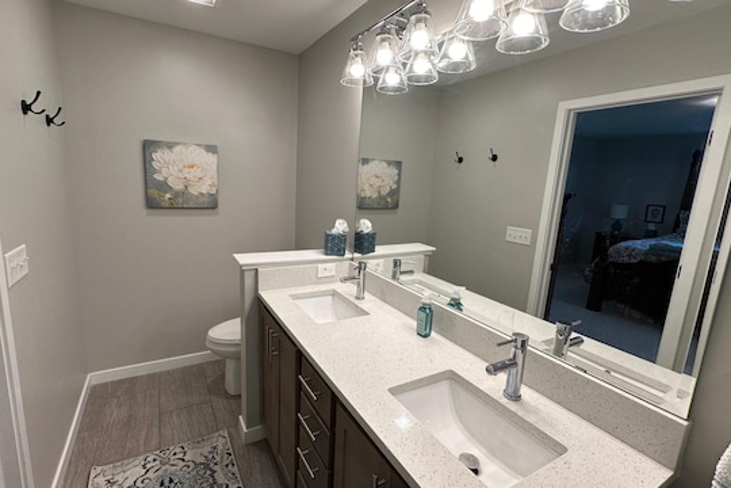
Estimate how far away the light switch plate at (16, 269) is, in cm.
132.4
